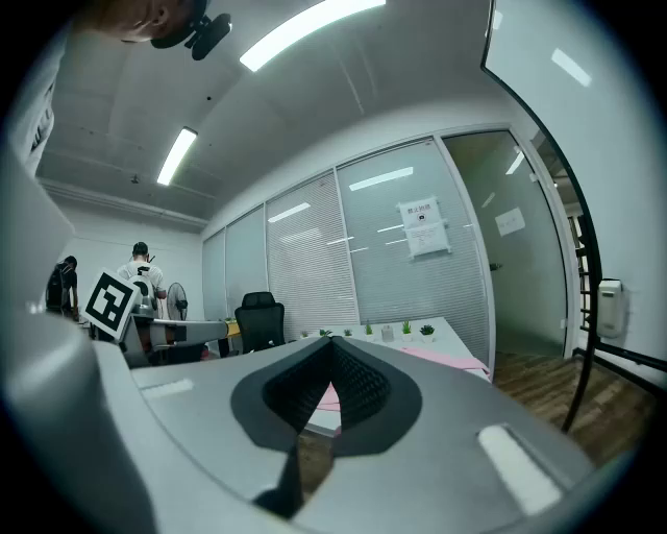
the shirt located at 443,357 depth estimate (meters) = 0.50
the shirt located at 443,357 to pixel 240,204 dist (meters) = 3.02
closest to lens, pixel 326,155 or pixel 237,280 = pixel 326,155
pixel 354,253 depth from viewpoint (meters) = 1.44
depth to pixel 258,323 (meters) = 1.48
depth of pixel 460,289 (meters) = 1.03
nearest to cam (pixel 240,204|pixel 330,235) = pixel 330,235
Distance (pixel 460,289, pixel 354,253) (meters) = 0.94
